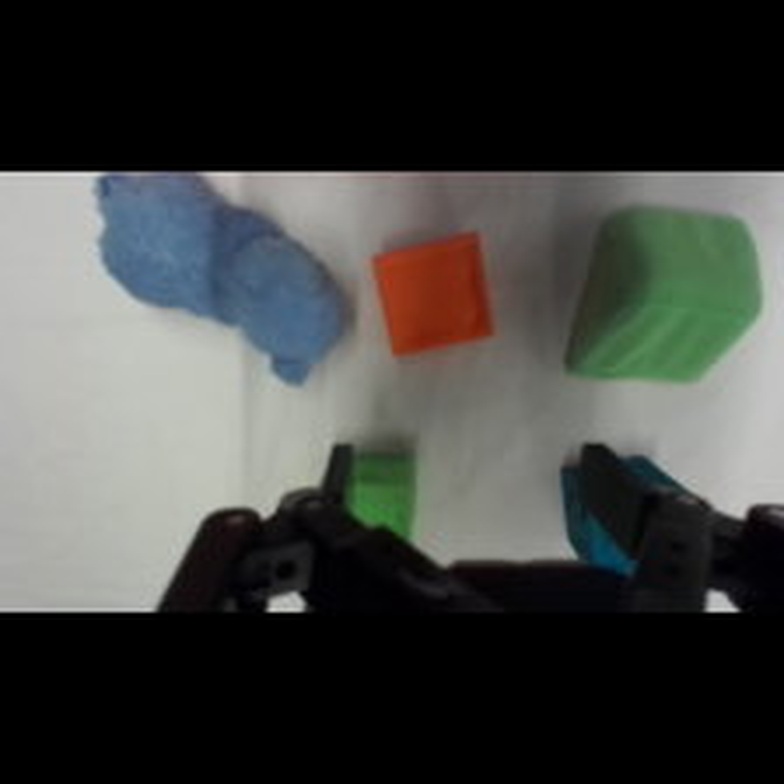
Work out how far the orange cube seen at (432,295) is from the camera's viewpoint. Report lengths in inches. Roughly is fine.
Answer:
around 9 in
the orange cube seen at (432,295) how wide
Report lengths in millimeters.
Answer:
around 53 mm
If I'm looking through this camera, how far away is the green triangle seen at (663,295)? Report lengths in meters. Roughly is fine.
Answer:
around 0.22 m
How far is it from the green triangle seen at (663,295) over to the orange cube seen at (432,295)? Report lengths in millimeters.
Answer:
around 117 mm
